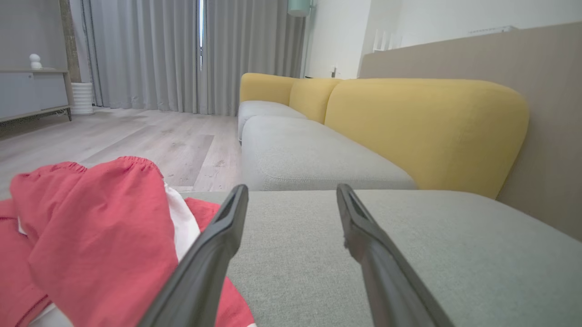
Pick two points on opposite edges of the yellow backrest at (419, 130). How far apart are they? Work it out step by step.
Actual span ~ 109.2 cm
Opposite edges: (325, 119), (521, 143)
Apparent span = sqrt((521 - 325)**2 + (143 - 119)**2) = 197 px
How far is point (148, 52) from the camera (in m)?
2.97
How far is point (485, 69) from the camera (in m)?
0.88
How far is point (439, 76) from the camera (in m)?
1.09
